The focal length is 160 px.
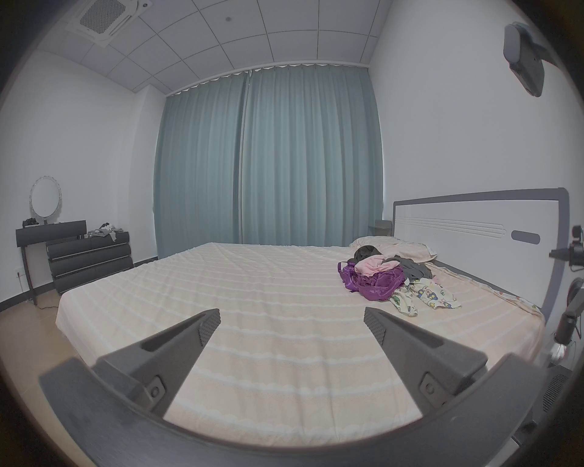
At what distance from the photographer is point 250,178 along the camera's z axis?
1.81 meters

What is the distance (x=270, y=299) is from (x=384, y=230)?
1.50 meters

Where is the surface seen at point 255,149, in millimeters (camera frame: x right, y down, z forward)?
(-435, -1023, 1759)

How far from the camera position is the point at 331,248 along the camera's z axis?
142.9 cm

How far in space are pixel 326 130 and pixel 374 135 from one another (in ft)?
1.99

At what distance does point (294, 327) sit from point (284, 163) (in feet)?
5.69

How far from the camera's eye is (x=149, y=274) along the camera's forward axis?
0.67m

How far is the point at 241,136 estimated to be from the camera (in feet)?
5.72

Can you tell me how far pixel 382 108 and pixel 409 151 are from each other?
849 mm

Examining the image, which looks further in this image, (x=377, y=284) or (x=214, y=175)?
(x=214, y=175)

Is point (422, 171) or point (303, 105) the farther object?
point (303, 105)

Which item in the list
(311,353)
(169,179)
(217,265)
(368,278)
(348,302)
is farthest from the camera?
(169,179)

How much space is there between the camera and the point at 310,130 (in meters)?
1.68

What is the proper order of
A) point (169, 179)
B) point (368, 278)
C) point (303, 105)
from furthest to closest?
1. point (169, 179)
2. point (303, 105)
3. point (368, 278)

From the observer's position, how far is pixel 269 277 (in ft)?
2.50

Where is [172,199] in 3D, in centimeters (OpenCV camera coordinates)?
(-172.6, -49.5, 192.8)

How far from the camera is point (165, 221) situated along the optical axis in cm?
197.8

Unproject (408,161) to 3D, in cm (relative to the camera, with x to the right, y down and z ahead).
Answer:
(106.1, -65.2, 115.1)

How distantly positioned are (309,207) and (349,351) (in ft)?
5.24

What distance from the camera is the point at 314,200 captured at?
5.823 feet

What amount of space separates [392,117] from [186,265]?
7.520ft

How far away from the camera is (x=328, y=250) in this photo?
1.29 metres

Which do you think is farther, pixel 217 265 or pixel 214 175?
pixel 214 175
